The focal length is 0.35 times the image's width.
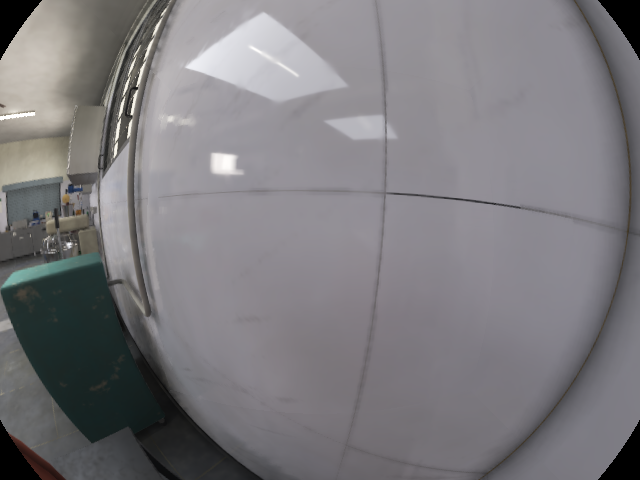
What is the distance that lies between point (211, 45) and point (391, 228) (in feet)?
1.141

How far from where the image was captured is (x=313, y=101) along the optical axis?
0.488ft

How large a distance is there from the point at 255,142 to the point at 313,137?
6.3 centimetres

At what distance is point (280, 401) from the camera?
9.36 inches

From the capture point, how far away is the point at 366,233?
0.147 metres

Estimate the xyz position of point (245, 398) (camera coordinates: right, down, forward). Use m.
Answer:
(-0.124, 0.265, 0.289)

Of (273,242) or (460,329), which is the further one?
(273,242)

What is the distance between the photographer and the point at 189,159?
0.248m

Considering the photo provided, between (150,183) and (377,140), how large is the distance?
0.436 metres

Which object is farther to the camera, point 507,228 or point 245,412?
point 245,412

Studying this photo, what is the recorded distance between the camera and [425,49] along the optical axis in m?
0.099

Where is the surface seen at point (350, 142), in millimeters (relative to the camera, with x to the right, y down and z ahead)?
(21, -67, 141)

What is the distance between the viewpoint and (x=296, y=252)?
0.179 m

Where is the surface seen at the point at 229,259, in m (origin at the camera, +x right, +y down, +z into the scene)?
(-0.099, 0.021, 0.228)

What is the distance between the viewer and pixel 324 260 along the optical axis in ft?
0.548

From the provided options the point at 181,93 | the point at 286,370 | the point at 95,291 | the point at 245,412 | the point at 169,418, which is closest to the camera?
the point at 286,370

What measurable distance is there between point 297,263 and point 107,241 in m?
1.661

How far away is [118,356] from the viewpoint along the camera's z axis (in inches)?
20.58

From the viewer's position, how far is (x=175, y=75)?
0.263 meters

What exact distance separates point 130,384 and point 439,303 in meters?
1.129

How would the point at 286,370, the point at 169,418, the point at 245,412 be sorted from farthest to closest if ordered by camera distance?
the point at 169,418, the point at 245,412, the point at 286,370

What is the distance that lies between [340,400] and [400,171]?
0.713 feet
